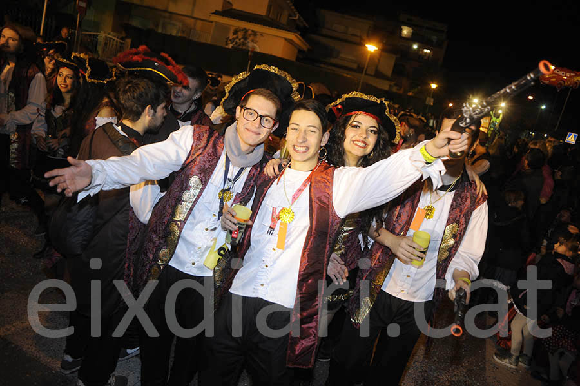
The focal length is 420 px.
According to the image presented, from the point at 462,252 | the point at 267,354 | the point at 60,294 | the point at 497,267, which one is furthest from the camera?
the point at 497,267

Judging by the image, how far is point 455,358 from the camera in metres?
5.32

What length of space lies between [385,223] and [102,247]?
86.4 inches

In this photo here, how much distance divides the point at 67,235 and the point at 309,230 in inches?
66.6

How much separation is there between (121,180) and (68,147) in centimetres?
347

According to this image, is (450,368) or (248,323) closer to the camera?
(248,323)

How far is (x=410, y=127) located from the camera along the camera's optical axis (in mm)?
8766

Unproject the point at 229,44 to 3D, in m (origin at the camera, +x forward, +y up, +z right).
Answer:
(30.80, 10.98, -4.49)

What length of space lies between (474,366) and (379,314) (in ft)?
8.89

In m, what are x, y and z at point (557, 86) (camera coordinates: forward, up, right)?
(13.16, 3.37, 8.42)

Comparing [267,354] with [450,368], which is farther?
[450,368]

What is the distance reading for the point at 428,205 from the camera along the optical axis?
11.0 ft

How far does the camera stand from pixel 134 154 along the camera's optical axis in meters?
2.77

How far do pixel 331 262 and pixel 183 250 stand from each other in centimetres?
114

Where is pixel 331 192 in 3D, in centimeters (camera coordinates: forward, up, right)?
(267, 0, 27)

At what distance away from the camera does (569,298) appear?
5.20 metres

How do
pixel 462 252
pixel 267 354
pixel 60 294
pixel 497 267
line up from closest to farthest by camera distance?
1. pixel 267 354
2. pixel 462 252
3. pixel 60 294
4. pixel 497 267

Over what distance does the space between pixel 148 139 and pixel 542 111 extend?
36665 millimetres

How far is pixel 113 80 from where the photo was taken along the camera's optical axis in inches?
205

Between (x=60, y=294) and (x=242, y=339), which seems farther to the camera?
(x=60, y=294)

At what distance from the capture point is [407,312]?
10.9 feet

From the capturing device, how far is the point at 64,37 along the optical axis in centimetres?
998

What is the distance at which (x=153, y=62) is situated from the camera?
348cm
